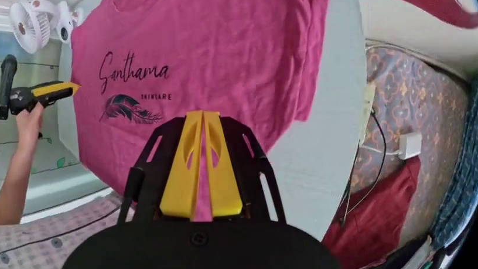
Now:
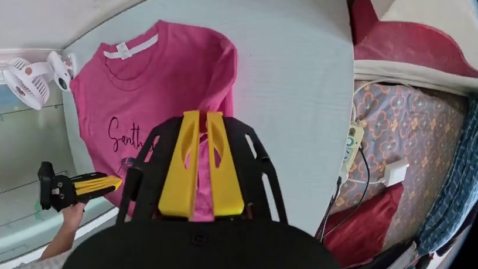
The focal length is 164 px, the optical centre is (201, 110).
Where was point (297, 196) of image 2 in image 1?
[322, 112]
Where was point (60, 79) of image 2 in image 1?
[63, 29]
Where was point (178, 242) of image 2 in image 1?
on the gripper
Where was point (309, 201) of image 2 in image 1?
[338, 121]
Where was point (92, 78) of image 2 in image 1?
[95, 21]
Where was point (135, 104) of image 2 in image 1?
[136, 30]
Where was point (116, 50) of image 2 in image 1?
out of view
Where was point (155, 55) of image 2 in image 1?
out of view
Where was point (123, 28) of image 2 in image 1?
out of view
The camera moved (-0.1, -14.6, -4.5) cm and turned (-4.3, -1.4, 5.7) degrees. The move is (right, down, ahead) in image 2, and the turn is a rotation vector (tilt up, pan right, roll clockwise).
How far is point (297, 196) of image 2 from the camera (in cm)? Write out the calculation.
Match in image 1: (322, 112)
Lens distortion: too large to triangulate
Depth by eye ≈ 19.6 cm
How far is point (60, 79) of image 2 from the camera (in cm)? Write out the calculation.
Match in image 1: (63, 29)
Lens distortion: too large to triangulate
Depth by eye ≈ 41.8 cm
